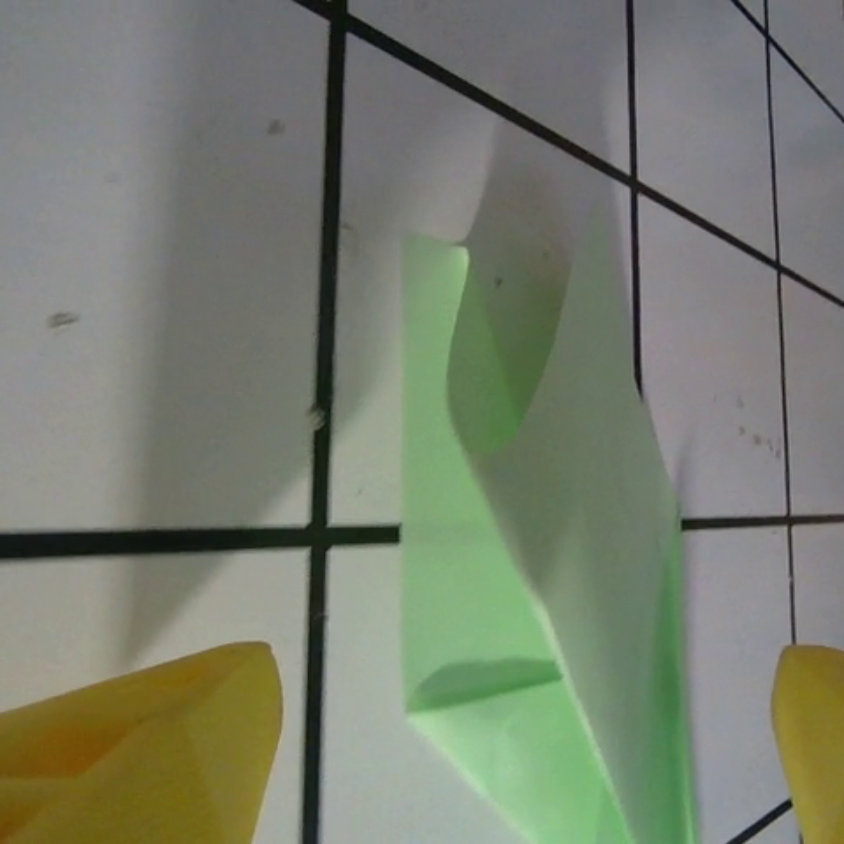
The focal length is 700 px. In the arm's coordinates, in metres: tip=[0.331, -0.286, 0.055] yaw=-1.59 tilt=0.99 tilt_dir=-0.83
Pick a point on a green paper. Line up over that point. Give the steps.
Green paper: at (507, 438)
Going straight down, the gripper lands at: (337, 642)
Error right in the picture: about 0.041 m
Error up in the picture: about 0.041 m
Picture right, in the arm's axes = (cos(yaw), sin(yaw)) = (cos(-1.59), sin(-1.59)) = (-0.019, -1.000)
Picture up, in the arm's axes = (-sin(yaw), cos(yaw)) = (1.000, -0.019)
Move = error right * picture right + error up * picture up = 0.041 * (-0.019, -1.000) + 0.041 * (1.000, -0.019) = (0.040, -0.042) m
Target = tip + move = (0.331, -0.286) + (0.040, -0.042) = (0.371, -0.328) m
Length of the move = sqrt(0.040^2 + (-0.042)^2) = 0.058 m
Already lined up (within 0.02 m)? 0.058 >= 0.02, so no
